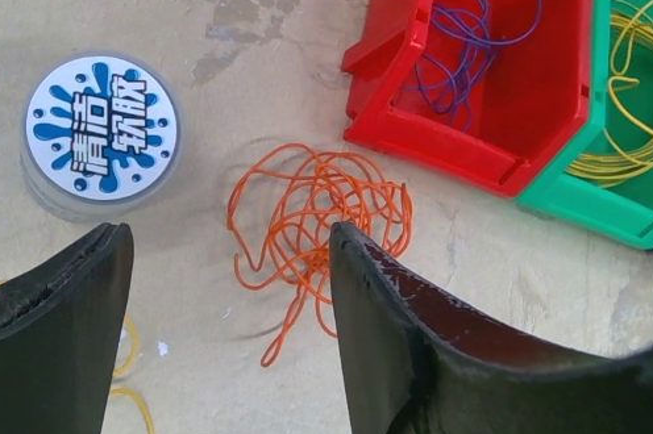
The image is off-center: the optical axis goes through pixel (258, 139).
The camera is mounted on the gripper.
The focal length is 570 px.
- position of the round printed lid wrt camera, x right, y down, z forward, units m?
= (-0.062, -0.010, 0.223)
